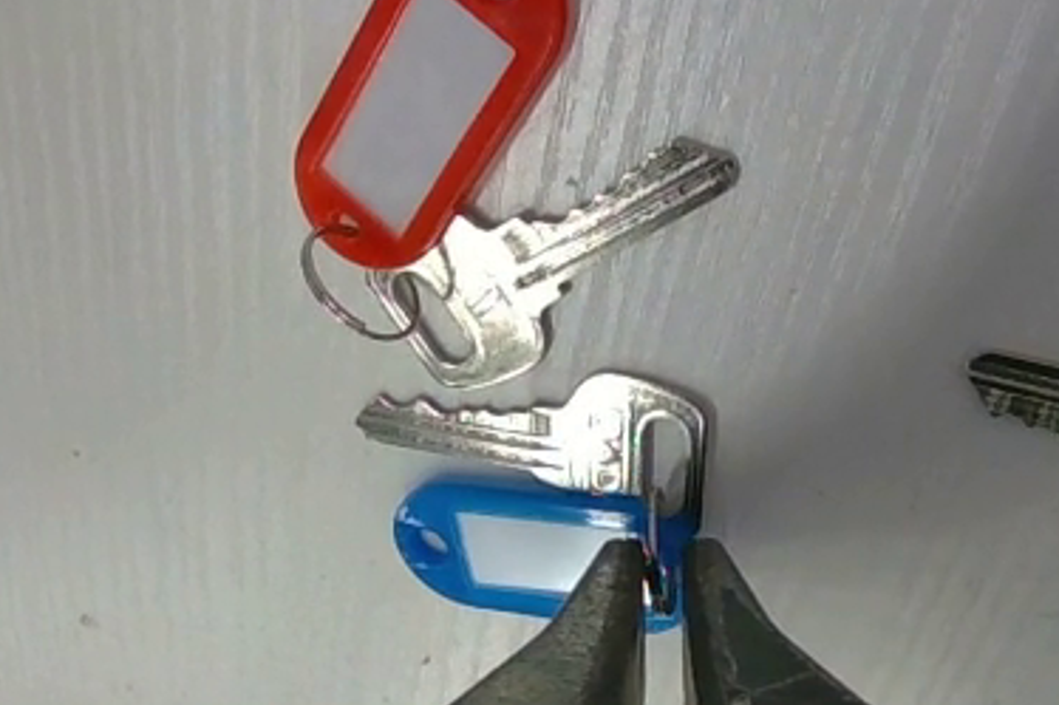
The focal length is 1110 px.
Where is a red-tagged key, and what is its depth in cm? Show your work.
Pixel: (460, 46)
Edges: (352, 45), (510, 129)
Size in the image = √((510 − 352)² + (129 − 45)²) = 179 px
Physical size ≈ 2.2 cm
Distance from the camera = focal length × physical size ÷ size in the image = 1110 × 2.2 ÷ 179 = 13.6 cm
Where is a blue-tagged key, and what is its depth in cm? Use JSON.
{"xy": [502, 545], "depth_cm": 16.3}
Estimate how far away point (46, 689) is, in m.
0.215
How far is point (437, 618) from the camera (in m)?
0.177
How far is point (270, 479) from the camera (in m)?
0.173
